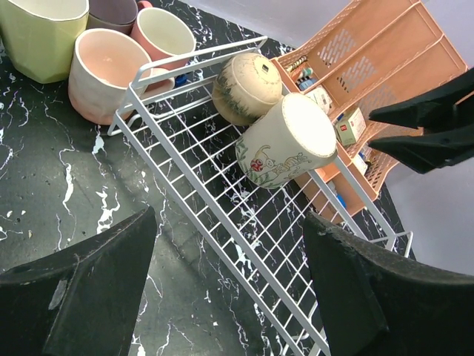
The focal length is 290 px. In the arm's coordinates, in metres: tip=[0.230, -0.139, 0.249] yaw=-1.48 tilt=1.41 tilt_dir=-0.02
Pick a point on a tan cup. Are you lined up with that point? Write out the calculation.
Tan cup: at (107, 61)
Going straight down, the gripper lands at: (111, 281)
Offset right in the picture ≈ -0.071 m
Offset up in the picture ≈ 0.250 m
Picture right, in the arm's axes = (cos(yaw), sin(yaw)) = (cos(-1.48), sin(-1.48)) = (0.091, -0.996)
Picture up, in the arm's axes = (-sin(yaw), cos(yaw)) = (0.996, 0.091)
Move = offset right × picture right + offset up × picture up = -0.071 × (0.091, -0.996) + 0.250 × (0.996, 0.091) = (0.243, 0.093) m
Goal = tip + move = (0.230, -0.139) + (0.243, 0.093) = (0.473, -0.046) m
Length of the move = √(0.243² + 0.093²) = 0.260 m
Lined up (within 0.02 m)? 0.260 ≥ 0.02, so no
